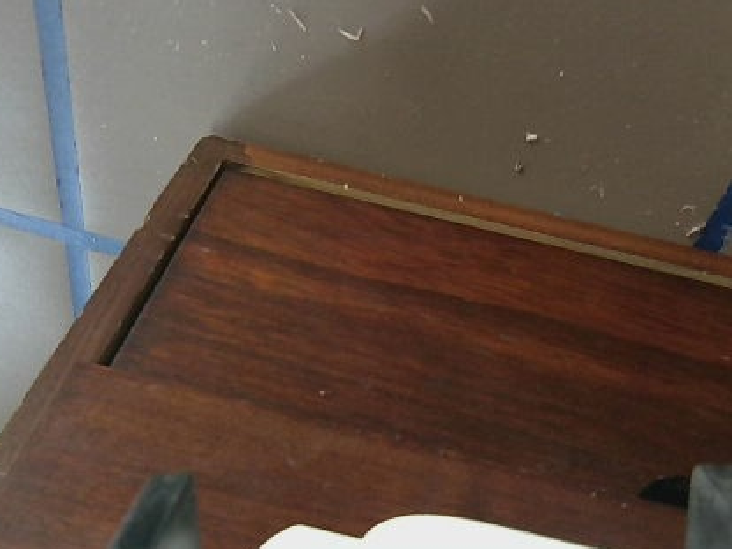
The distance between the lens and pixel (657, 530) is 19.3 cm.
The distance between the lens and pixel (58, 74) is 29.7 cm.
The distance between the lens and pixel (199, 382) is 22.1 cm.
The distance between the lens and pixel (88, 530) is 18.5 cm.
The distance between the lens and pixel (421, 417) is 22.0 cm.
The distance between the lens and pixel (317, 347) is 23.3 cm.
